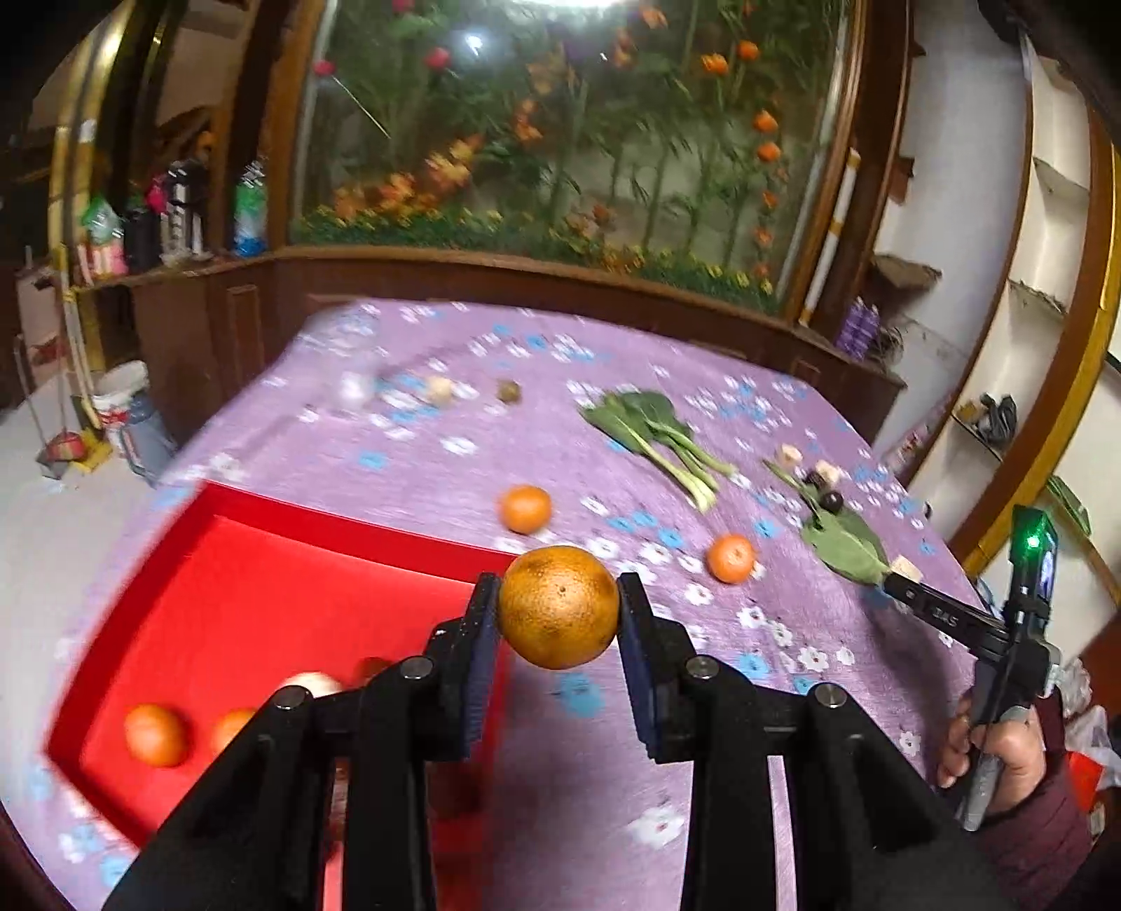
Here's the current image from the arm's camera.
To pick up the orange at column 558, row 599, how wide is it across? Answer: Around 3.0 cm, I'd say.
